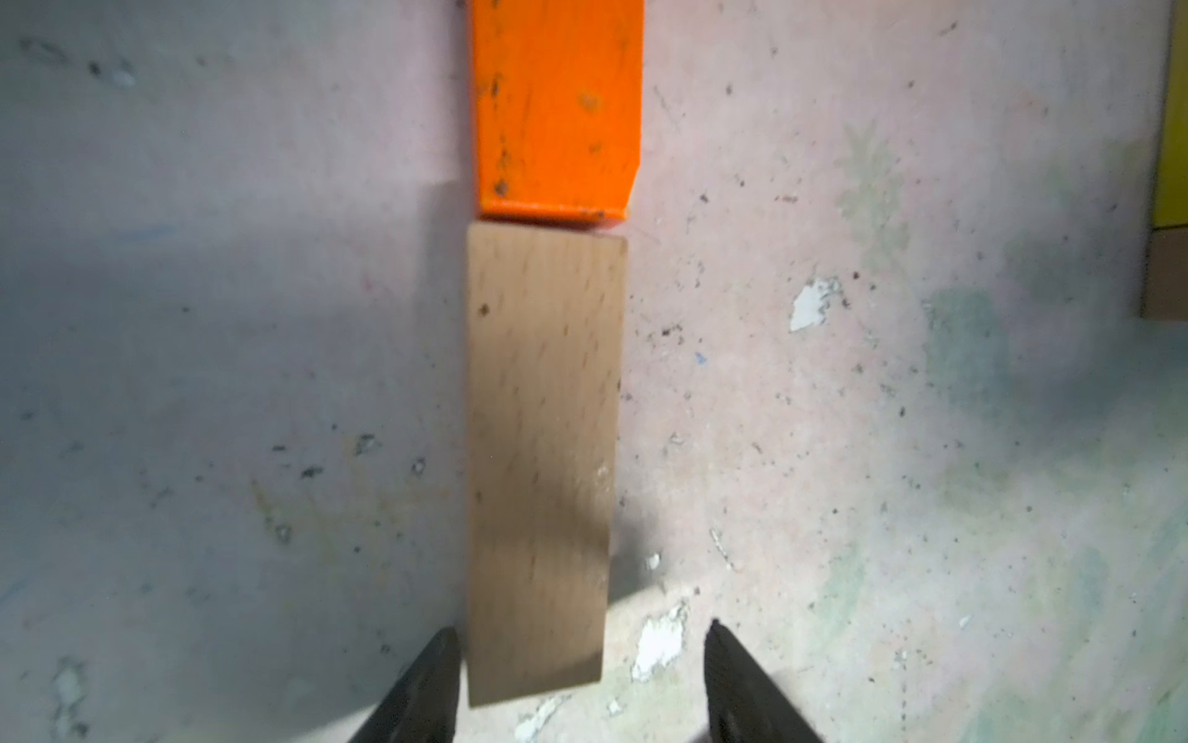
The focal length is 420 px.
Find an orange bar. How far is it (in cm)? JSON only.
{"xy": [555, 110], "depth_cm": 6.7}
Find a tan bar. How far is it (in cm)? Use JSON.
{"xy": [540, 462], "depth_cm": 7.7}
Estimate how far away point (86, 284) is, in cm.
6.5
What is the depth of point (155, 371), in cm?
6.9
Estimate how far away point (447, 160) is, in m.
0.07
